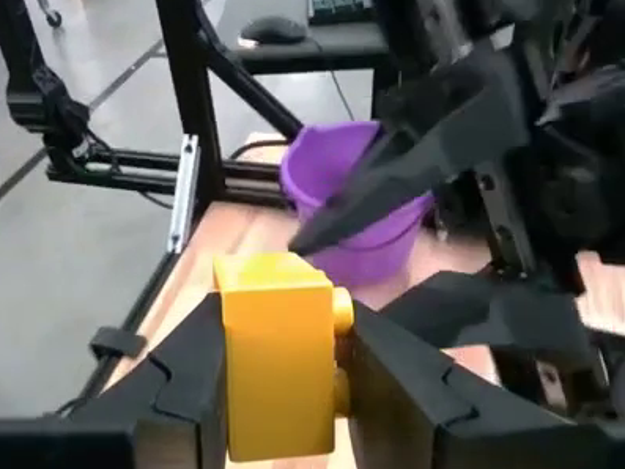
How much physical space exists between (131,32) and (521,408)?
3.731 metres

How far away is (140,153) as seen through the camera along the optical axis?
30.38 inches

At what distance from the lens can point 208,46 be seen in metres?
0.557

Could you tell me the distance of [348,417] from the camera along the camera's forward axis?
95mm

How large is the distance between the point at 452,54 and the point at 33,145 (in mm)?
2679

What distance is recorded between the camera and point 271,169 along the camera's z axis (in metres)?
0.732

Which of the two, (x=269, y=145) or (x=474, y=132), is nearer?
(x=474, y=132)

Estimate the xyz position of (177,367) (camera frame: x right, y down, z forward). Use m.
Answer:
(-0.019, 0.019, 0.071)

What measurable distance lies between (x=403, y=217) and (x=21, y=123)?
55.8 centimetres

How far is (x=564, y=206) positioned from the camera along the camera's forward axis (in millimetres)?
184

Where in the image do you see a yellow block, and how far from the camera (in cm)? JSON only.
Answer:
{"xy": [279, 345], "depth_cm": 8.7}

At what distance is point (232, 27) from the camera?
959 millimetres

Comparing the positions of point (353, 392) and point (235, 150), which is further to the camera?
point (235, 150)

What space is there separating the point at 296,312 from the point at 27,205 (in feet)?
7.594

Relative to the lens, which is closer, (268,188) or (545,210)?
(545,210)

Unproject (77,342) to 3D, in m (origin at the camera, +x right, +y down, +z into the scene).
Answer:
(-0.736, 0.340, 1.527)

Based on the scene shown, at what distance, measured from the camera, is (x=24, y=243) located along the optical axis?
1.874 metres

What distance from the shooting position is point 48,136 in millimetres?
709
